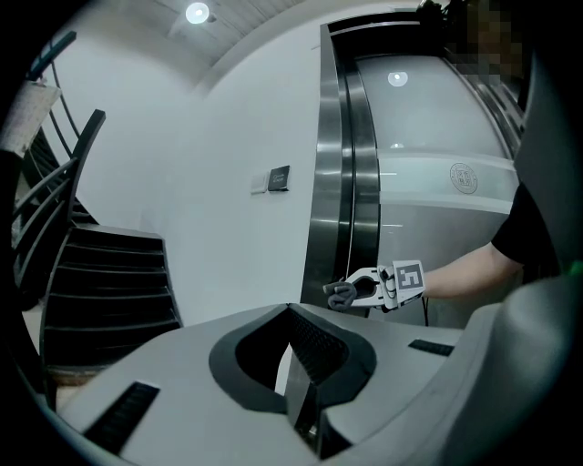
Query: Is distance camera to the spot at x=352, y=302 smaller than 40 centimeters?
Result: yes
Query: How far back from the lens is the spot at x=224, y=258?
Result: 58.0 centimeters
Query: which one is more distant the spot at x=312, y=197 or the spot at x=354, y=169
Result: the spot at x=354, y=169
